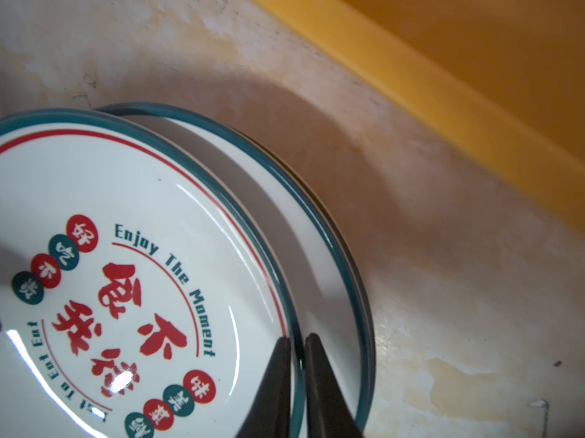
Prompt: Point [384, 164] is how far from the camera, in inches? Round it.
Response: 4 inches

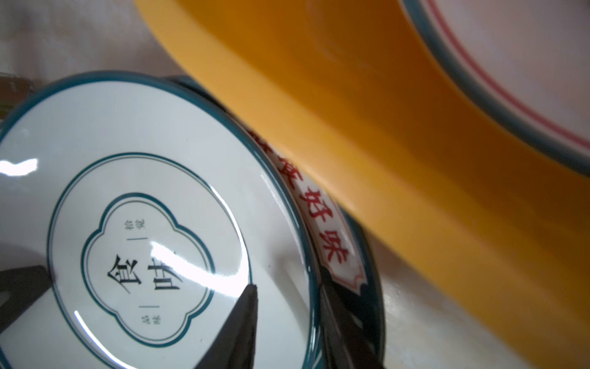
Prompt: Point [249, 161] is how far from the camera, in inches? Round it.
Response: 4 inches

